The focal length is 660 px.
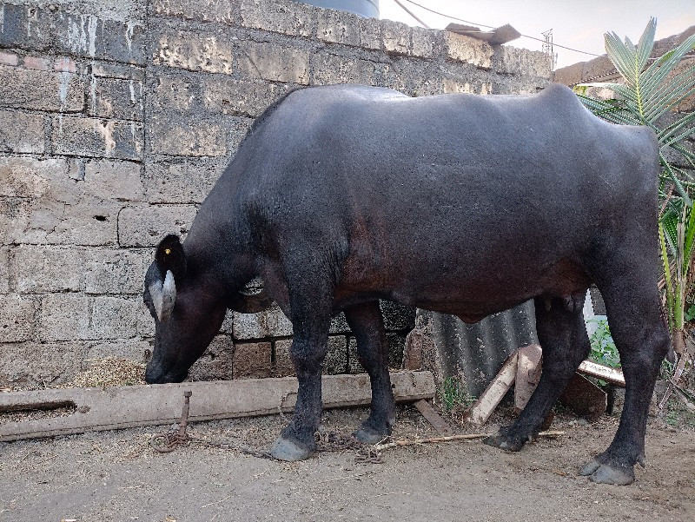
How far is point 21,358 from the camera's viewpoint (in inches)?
169

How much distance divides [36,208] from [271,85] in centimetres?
184

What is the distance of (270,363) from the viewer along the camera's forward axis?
477 centimetres

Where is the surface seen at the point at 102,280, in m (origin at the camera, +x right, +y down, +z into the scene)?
(-1.66, 0.14, 4.48)

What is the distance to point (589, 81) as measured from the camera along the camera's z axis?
7.85 metres

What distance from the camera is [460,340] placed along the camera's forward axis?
15.6 feet

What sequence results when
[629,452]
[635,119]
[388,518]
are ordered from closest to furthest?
[388,518], [629,452], [635,119]

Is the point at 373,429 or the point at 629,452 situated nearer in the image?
the point at 629,452

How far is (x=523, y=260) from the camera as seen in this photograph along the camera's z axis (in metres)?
3.40

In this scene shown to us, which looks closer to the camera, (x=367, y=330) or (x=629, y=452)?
(x=629, y=452)

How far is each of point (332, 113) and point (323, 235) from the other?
70 centimetres

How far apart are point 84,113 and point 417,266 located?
8.47ft

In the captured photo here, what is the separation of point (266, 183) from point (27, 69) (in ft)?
6.70

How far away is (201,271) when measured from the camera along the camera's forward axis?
3930 millimetres

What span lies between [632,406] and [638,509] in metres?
0.65

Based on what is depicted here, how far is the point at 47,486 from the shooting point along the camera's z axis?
2.95 meters

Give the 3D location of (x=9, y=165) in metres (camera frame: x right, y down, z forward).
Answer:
(-2.19, -0.62, 4.28)

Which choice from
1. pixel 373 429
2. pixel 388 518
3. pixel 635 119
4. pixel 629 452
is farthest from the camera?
pixel 635 119

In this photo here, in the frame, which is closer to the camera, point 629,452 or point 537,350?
point 629,452

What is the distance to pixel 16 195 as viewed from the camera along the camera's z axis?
14.1 ft

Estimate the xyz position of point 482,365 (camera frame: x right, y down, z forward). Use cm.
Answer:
(96, 74, 467)

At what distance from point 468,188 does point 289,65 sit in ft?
7.14

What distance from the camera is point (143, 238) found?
4578mm
